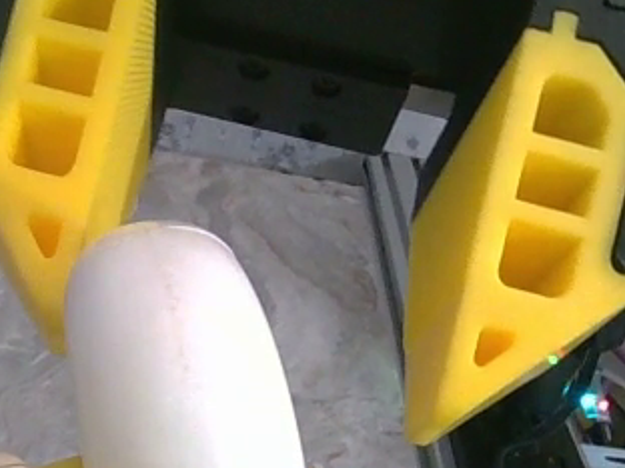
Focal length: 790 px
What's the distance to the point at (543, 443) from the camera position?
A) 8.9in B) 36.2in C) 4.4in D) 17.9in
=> D
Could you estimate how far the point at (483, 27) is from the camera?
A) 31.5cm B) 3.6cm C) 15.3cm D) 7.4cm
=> C
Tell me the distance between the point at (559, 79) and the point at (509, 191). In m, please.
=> 0.020m.
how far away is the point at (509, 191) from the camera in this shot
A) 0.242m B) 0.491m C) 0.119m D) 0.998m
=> C
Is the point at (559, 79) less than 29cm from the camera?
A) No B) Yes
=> B
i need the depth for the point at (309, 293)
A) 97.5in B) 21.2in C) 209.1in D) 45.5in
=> B
